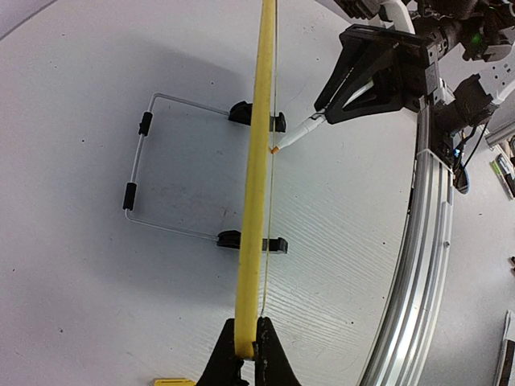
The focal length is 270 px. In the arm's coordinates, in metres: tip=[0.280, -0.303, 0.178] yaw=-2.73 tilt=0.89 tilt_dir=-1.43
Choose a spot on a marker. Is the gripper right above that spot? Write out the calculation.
Marker: at (317, 118)
Going straight down, the gripper lands at: (196, 308)
Gap right in the image ~ 0.074 m
Gap up in the image ~ 0.149 m
Image right, in the arm's axes = (cos(yaw), sin(yaw)) = (cos(-2.73), sin(-2.73)) = (-0.916, -0.400)
Image up, in the arm's axes = (-sin(yaw), cos(yaw)) = (0.400, -0.916)
Move = gap right * image right + gap up * image up = 0.074 * (-0.916, -0.400) + 0.149 * (0.400, -0.916) = (-0.008, -0.166) m
Target = tip + move = (0.280, -0.303) + (-0.008, -0.166) = (0.272, -0.469) m
Distance to move = sqrt((-0.008)**2 + (-0.166)**2) = 0.166 m
Lined up (within 0.02 m)? 0.166 >= 0.02, so no
